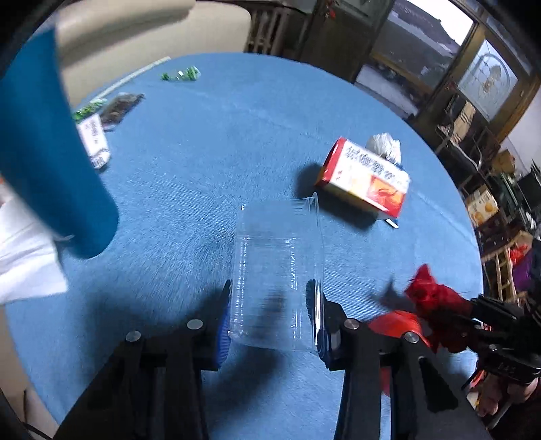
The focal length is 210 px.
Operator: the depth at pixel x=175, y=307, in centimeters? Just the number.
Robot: 12.9
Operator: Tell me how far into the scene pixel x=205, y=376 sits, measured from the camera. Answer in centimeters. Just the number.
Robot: 11.1
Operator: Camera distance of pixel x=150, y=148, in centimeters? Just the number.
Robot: 19.0
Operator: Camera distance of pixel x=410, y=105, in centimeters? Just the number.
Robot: 183.4
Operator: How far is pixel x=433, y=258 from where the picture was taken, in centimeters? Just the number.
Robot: 21.2
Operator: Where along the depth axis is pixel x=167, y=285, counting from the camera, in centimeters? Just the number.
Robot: 13.5
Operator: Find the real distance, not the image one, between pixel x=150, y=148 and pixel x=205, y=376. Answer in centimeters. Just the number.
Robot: 22.4
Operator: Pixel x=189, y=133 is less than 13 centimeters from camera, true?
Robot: no
